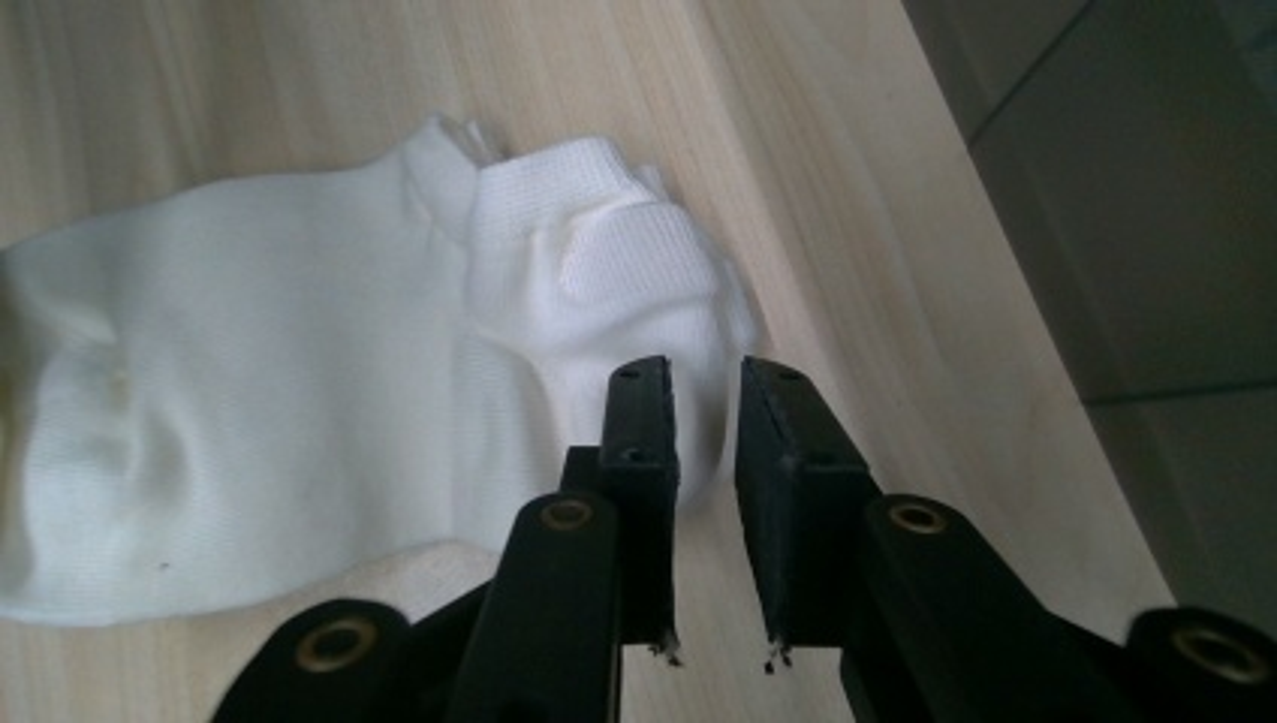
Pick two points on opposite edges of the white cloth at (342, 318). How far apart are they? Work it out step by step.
Real span ≈ 8.7 cm
Edge pixels: (310, 175), (395, 551)
Apparent span = √((395 - 310)² + (551 - 175)²) = 385 px
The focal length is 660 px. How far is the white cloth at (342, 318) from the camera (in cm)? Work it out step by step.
Depth = focal length · real span / apparent span = 660 · 8.7 / 385 = 14.9 cm
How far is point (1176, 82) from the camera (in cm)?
8.4
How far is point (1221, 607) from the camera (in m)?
0.115
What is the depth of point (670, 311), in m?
0.104
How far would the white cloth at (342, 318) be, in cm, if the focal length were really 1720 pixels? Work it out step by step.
Depth = focal length · real span / apparent span = 1720 · 8.7 / 385 = 38.9 cm
